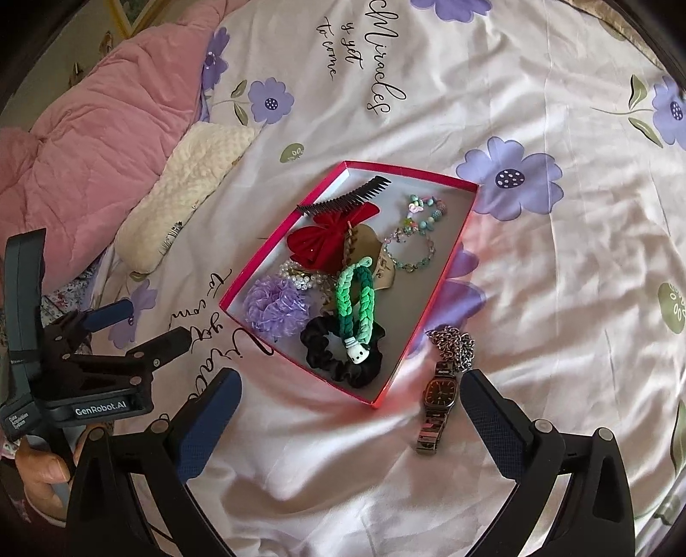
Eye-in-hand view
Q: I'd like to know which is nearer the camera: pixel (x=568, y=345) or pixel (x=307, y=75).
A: Should be pixel (x=568, y=345).
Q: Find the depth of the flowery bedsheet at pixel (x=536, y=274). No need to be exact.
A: The camera is 224 mm from the flowery bedsheet at pixel (x=536, y=274).
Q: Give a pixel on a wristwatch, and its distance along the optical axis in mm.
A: (x=437, y=399), 200 mm
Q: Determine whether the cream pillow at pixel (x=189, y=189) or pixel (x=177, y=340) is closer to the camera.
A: Pixel (x=177, y=340) is the nearer one.
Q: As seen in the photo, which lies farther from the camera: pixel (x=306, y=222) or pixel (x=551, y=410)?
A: pixel (x=306, y=222)
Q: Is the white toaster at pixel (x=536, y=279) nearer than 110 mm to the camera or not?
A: I don't see a white toaster.
